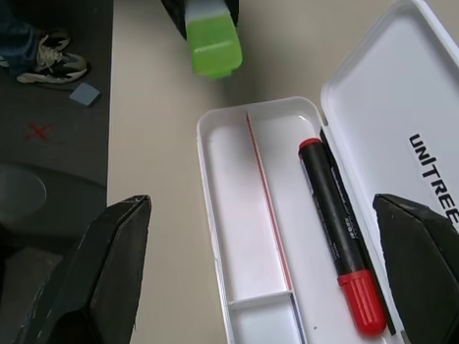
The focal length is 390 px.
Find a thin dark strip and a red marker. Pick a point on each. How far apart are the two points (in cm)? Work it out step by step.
Thin dark strip: pixel (377, 288), depth ≈ 20.3 cm
Red marker: pixel (343, 235), depth ≈ 21.6 cm
Offset across the image ≈ 3.0 cm
Depth offset = 21.6 - 20.3 = 1.3 cm
Total distance = √(offset across the image² + depth offset²) = √(3.0² + 1.3²) = 3.3 cm
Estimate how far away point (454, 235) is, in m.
0.09
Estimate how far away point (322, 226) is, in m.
0.23
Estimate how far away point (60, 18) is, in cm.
146.8
